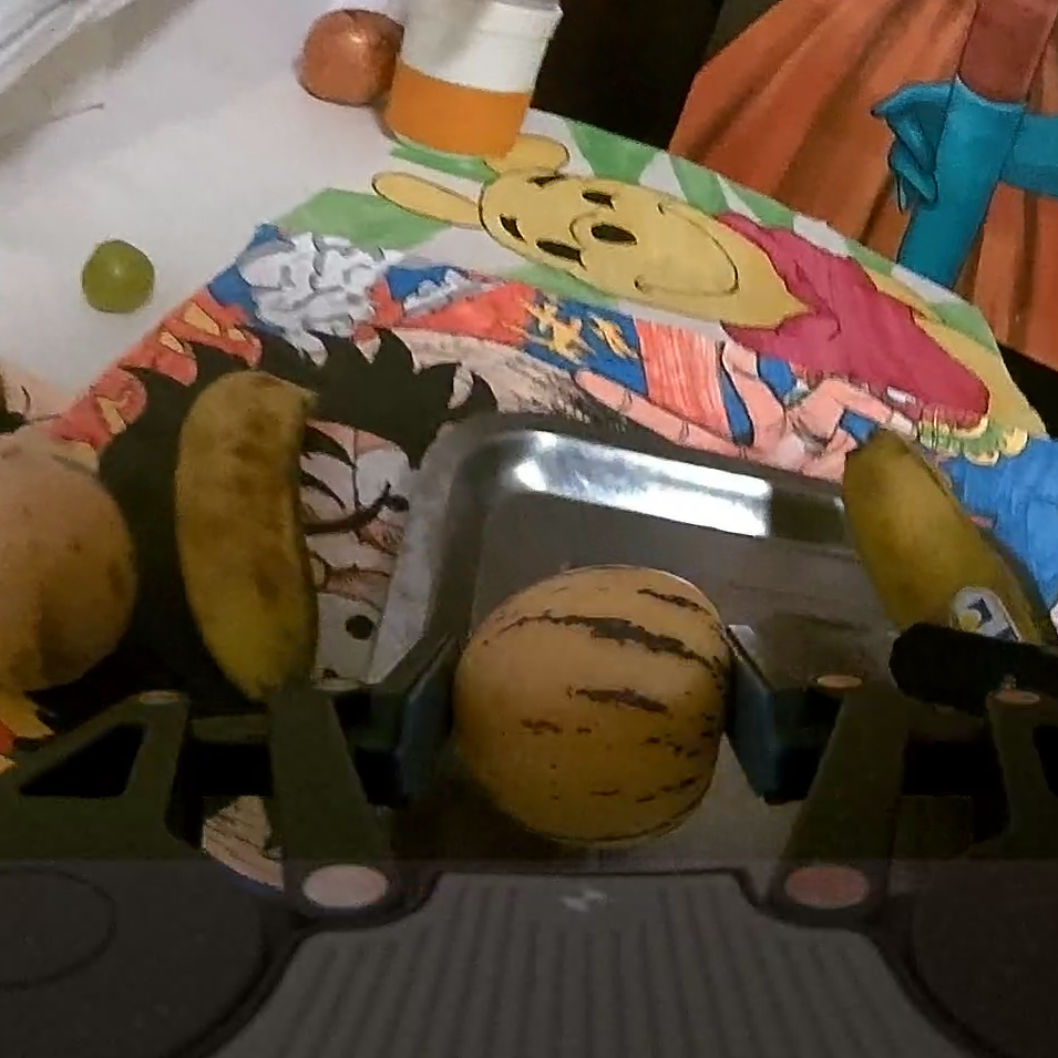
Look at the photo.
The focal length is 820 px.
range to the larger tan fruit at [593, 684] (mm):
119
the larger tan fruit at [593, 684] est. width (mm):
43
